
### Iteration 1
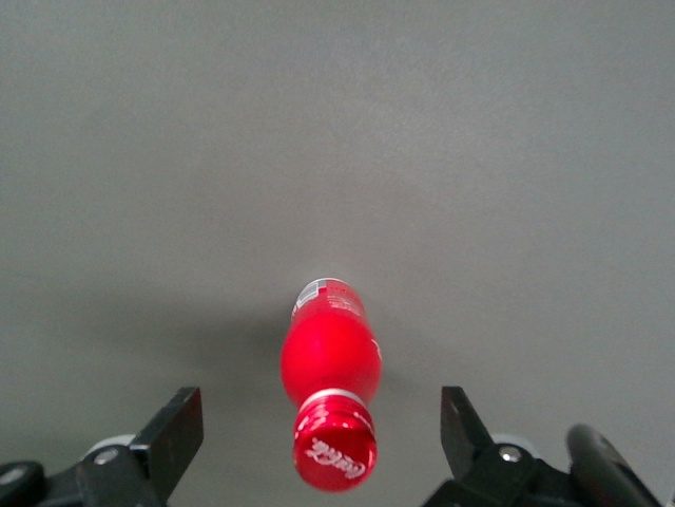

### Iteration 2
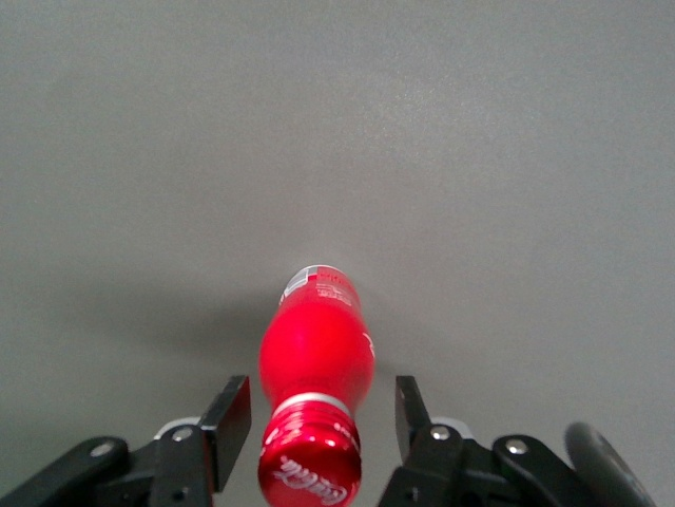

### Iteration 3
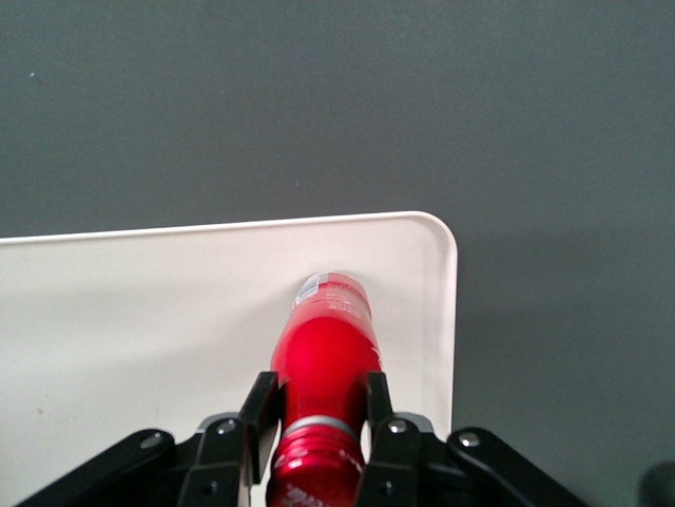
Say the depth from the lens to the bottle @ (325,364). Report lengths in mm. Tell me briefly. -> 142 millimeters or so.
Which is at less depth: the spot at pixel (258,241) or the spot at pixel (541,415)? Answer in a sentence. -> The spot at pixel (258,241) is the nearer one.
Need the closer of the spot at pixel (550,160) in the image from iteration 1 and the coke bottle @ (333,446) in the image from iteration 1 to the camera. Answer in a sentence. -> That would be the coke bottle @ (333,446) in the image from iteration 1.
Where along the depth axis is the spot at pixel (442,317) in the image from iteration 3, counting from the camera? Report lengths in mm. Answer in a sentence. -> I'd estimate 297 millimeters.
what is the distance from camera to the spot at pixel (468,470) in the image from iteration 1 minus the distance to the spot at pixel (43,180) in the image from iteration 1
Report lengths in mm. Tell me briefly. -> Around -177 millimeters, I think.
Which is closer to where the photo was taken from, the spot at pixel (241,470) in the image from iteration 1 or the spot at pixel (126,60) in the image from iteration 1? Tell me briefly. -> The spot at pixel (126,60) in the image from iteration 1.
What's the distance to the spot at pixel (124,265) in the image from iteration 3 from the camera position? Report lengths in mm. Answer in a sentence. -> It's about 271 millimeters away.
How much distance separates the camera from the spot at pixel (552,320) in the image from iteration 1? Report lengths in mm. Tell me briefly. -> Roughly 297 millimeters from the viewpoint.
